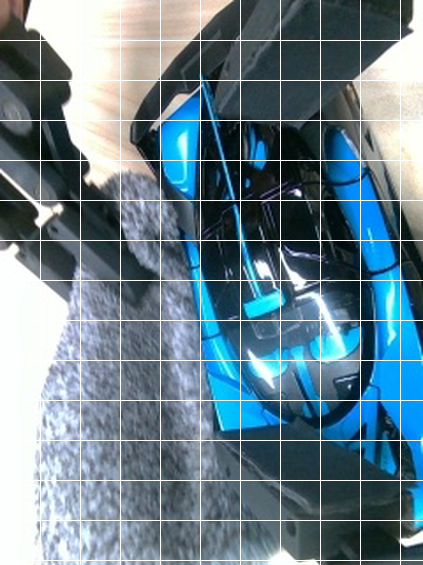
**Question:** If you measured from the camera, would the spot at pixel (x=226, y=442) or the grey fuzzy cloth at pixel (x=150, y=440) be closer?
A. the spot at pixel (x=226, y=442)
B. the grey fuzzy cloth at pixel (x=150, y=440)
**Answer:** A

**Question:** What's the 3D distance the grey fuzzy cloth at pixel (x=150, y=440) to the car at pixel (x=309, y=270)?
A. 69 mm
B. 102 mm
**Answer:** A

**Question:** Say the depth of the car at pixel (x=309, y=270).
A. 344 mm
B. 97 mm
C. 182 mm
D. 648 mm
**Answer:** B

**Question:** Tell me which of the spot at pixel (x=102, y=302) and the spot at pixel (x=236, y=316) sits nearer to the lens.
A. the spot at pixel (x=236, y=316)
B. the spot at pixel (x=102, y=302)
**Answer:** A

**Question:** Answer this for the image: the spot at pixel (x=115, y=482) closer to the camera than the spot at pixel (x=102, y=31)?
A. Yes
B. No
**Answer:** A

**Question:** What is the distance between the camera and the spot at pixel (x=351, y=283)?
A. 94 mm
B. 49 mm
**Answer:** A

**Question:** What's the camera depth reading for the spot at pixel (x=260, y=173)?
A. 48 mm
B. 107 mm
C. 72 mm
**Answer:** B

